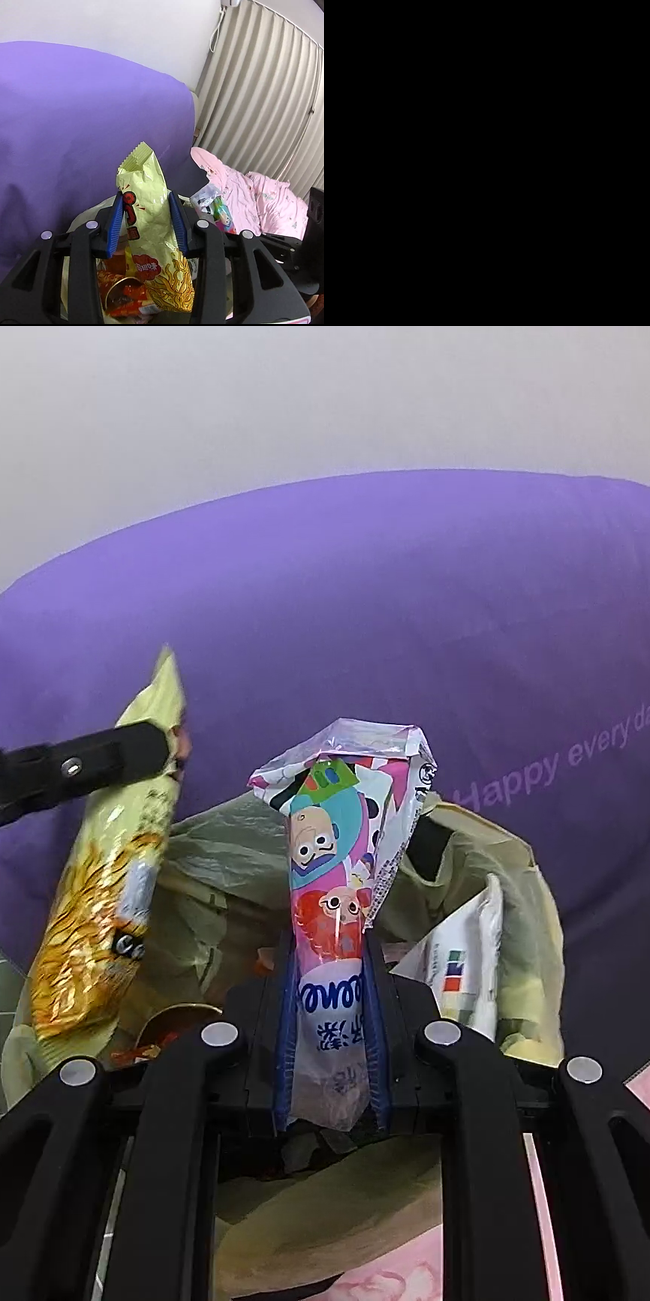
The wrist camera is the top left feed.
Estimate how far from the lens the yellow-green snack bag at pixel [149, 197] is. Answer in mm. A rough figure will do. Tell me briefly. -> Roughly 111 mm from the viewpoint.
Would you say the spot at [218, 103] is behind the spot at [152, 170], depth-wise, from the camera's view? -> Yes.
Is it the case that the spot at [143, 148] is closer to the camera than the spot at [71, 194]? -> Yes.
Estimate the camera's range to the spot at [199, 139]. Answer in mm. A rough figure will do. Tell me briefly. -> Around 1861 mm.
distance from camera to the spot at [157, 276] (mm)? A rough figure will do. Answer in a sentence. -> It's 91 mm away.
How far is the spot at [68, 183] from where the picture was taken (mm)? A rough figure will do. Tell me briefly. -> Around 158 mm.
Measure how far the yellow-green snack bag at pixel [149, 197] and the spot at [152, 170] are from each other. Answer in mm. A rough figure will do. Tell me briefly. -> ~25 mm
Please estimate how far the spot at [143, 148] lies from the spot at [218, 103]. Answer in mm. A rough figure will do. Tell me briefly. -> About 1726 mm.
